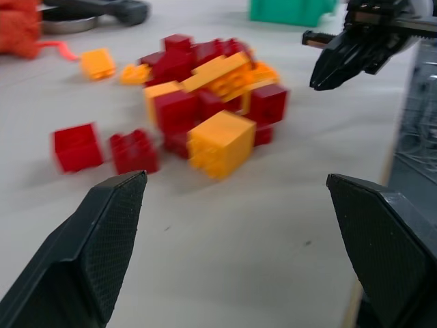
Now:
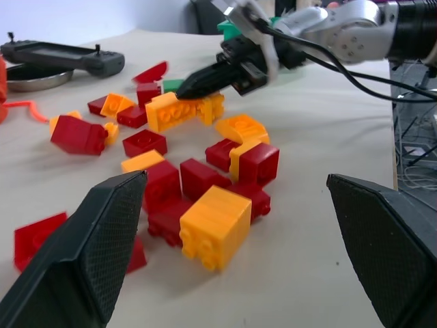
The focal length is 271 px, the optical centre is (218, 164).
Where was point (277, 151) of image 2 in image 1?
[284, 92]
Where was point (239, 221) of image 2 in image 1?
[242, 137]
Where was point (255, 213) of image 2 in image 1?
[259, 140]
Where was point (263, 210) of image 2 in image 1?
[266, 137]
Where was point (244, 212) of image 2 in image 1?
[247, 129]
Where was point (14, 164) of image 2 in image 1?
[47, 91]
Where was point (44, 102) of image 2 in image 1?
[73, 43]
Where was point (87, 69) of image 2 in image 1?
[114, 14]
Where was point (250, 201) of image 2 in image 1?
[254, 123]
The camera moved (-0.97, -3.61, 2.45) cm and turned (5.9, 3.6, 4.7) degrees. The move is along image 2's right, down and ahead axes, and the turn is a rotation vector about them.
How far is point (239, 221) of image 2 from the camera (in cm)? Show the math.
In image 1: (242, 137)
Lens distortion: small
With the camera's turn undone = (242, 137) rotated by (-5.9, -3.6, -4.7) degrees = (224, 164)
Shift in y = 164 - 221 = -57 px
Pixels from centre = 164 - 164 = 0 px
Depth = (focal length * move down - pixels from centre * move ahead) / shift = (271 * (-3.61) - 0 * 2.45) / (-57) = (-978.31 - 0) / (-57) = -978.31 / (-57) = 17.2 cm
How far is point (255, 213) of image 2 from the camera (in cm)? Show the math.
In image 1: (259, 140)
Lens distortion: small
With the camera's turn undone = (259, 140) rotated by (-5.9, -3.6, -4.7) degrees = (241, 165)
Shift in y = 165 - 213 = -48 px
Pixels from centre = 165 - 164 = 1 px
Depth = (focal length * move down - pixels from centre * move ahead) / shift = (271 * (-3.61) - 1 * 2.45) / (-48) = (-978.31 - 2.45) / (-48) = -980.76 / (-48) = 20.4 cm
